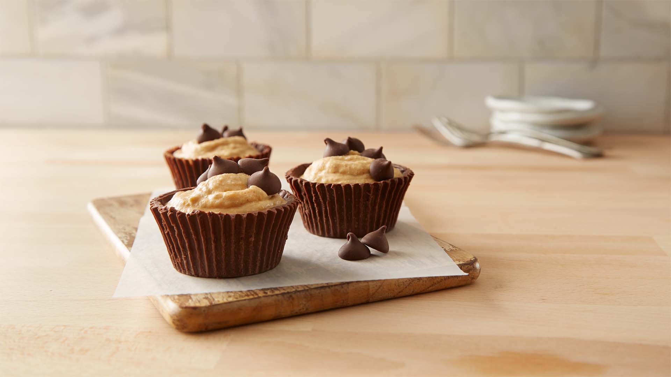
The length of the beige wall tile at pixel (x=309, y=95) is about 0.132 meters.
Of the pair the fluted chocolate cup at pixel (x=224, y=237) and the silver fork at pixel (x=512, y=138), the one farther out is the silver fork.
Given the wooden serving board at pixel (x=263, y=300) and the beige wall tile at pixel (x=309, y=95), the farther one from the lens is the beige wall tile.
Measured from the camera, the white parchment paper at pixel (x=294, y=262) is 0.572 meters away.
